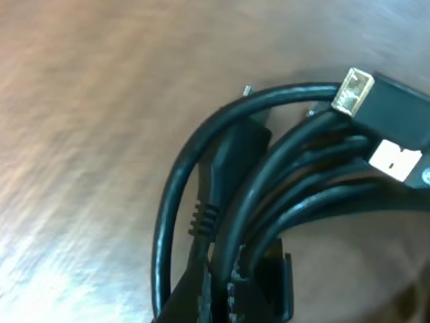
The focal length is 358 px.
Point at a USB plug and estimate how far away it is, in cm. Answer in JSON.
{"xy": [355, 88], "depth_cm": 10.1}
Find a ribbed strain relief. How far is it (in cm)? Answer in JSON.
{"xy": [199, 216], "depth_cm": 10.6}
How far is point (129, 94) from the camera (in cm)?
13.3
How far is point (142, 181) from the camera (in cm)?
13.0
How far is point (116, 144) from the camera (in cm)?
13.2
